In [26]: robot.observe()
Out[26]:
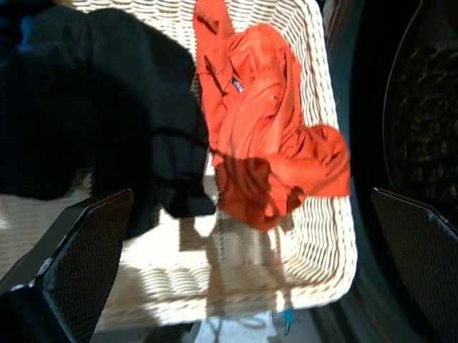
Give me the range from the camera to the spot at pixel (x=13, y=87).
0.198 metres
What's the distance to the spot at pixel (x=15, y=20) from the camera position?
0.256 metres
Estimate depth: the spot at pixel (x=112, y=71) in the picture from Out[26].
0.213 metres
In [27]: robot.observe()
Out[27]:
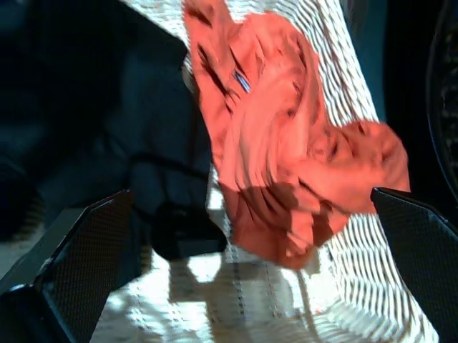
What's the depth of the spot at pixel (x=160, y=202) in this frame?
0.180 metres
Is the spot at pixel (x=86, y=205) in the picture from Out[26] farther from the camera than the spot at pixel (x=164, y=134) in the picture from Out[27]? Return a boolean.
False
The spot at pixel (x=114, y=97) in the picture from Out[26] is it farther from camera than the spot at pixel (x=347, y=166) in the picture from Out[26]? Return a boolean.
False
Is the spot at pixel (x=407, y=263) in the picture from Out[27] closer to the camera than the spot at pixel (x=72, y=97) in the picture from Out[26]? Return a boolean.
True
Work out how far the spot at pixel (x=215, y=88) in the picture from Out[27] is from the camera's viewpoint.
0.226 metres
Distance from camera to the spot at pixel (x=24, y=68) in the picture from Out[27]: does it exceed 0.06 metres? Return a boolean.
True
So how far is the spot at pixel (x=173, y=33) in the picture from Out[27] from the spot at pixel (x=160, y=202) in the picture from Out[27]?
0.168 metres
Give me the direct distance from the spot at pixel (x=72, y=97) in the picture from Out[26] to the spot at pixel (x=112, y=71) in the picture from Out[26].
0.035 metres
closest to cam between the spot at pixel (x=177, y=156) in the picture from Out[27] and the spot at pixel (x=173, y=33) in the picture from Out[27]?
The spot at pixel (x=177, y=156) in the picture from Out[27]
